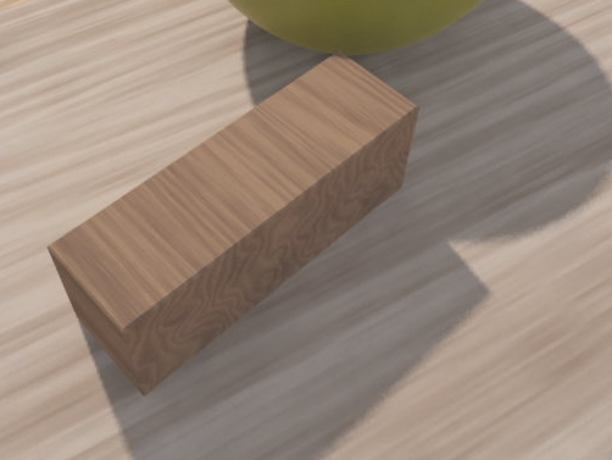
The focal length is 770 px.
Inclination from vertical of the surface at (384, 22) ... 14°
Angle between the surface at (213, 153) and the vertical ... 90°
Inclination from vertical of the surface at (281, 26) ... 26°
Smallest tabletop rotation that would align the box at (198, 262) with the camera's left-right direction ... 44°
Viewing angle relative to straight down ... 34°
